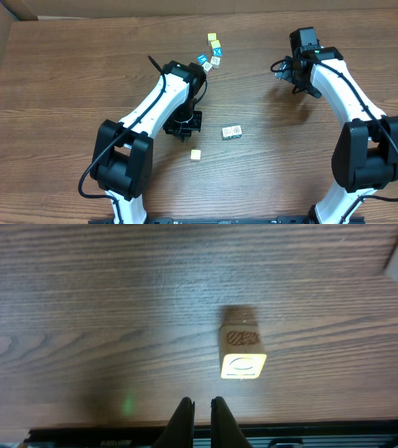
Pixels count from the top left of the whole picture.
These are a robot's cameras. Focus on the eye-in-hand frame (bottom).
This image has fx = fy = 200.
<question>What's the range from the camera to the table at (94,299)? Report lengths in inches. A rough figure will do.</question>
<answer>Close to 6 inches.</answer>
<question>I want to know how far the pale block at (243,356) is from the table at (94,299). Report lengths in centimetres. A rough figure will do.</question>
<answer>About 11 centimetres apart.</answer>
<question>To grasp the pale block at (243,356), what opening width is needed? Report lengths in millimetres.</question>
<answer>Maybe 31 millimetres.</answer>
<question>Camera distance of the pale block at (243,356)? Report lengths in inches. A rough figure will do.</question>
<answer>6 inches or so.</answer>
